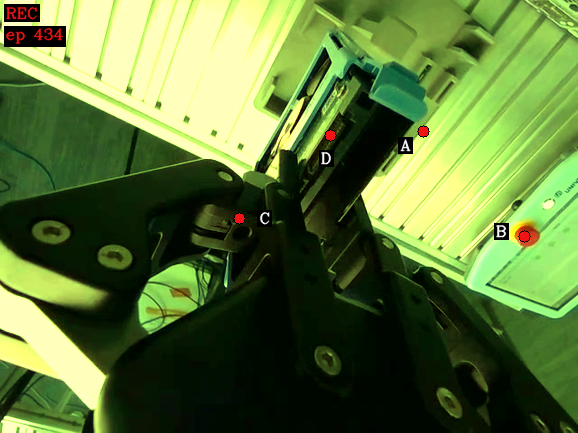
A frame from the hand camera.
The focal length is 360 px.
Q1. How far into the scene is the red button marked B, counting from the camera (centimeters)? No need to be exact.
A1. around 49 cm

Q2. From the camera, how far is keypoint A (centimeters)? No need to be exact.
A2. around 48 cm

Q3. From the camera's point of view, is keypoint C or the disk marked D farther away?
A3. the disk marked D

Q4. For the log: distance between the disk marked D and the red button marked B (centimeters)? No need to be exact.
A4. around 48 cm

